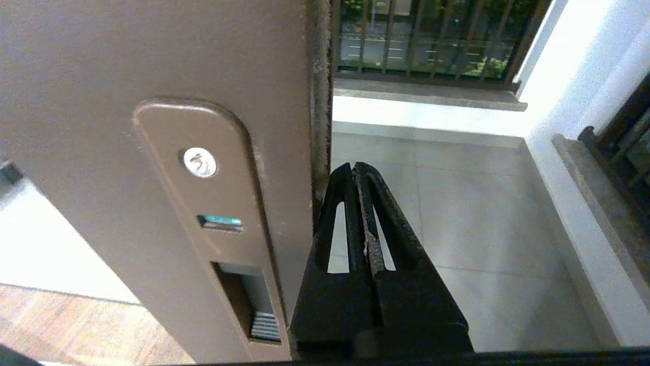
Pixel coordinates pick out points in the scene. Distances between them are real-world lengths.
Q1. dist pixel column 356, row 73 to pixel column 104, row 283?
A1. It comes to 160.7 centimetres.

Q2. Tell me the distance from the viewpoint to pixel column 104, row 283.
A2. Estimated at 122.7 centimetres.

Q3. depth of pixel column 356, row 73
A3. Approximately 192.9 centimetres.

